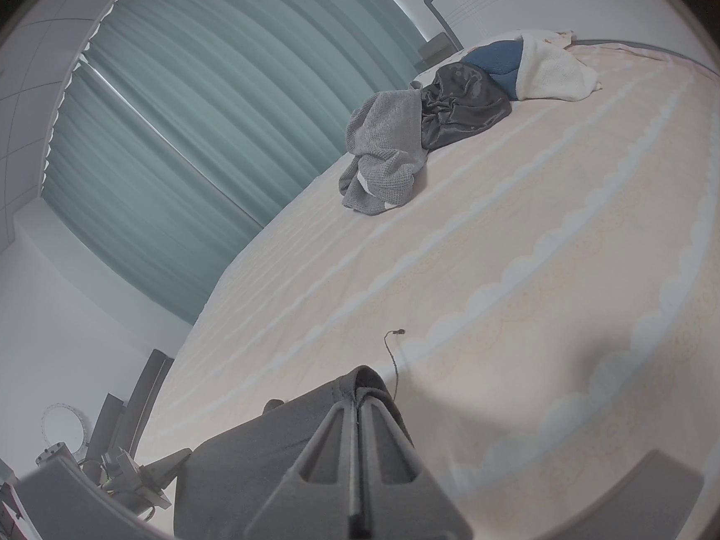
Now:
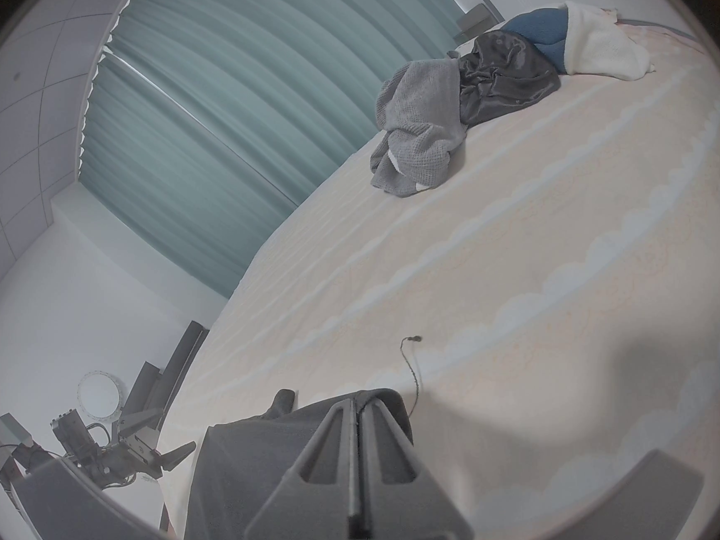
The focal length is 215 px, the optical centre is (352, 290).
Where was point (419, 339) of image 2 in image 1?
[402, 331]
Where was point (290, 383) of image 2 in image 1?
[278, 394]
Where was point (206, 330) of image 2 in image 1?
[170, 358]
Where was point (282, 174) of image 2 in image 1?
[247, 196]
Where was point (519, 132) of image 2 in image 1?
[474, 154]
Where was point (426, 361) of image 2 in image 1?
[411, 349]
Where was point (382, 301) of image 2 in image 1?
[363, 306]
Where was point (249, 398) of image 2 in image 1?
[234, 415]
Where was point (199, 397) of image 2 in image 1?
[173, 426]
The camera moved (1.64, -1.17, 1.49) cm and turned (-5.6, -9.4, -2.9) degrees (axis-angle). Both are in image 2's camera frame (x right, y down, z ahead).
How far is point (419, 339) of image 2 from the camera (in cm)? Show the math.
Same point in image 1: (402, 331)
Lens distortion: small
With the camera's turn undone = (402, 331) rotated by (5.6, 9.4, 2.9) degrees = (438, 315)
Parallax in y = 315 − 339 = -24 px
Pixels from centre = 315 − 290 = 25 px
Depth = (focal length × move down − pixels from centre × move ahead) ÷ parallax = (215 × (-1.17) − 25 × 1.49) ÷ (-24) = (-251.55 − 37.25) ÷ (-24) = -288.8 ÷ (-24) = 12.0 cm
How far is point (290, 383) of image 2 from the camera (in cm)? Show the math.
Same point in image 1: (278, 394)
Lens distortion: too large to triangulate
Estimated depth ≈ 18.9 cm
